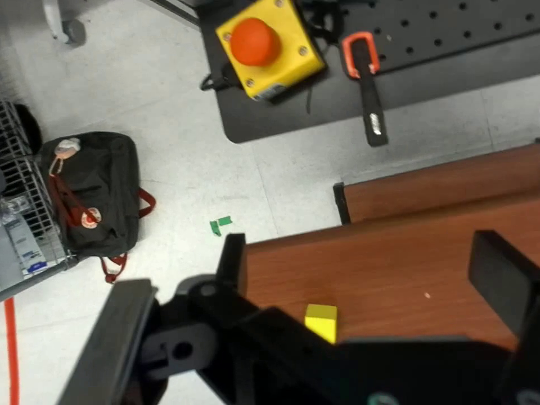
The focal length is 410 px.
[INFO] range delta pixel (207, 266) minus pixel (479, 87): 98.0cm
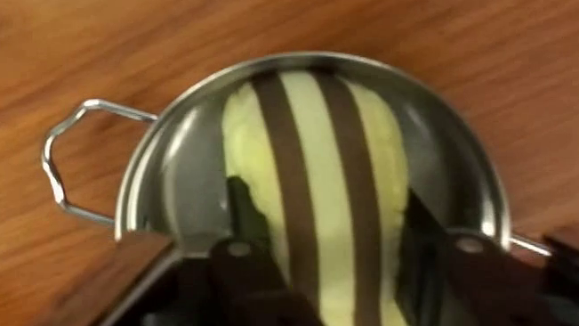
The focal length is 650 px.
[INFO] range delta pixel (268, 24) minus pixel (309, 220): 3.7cm
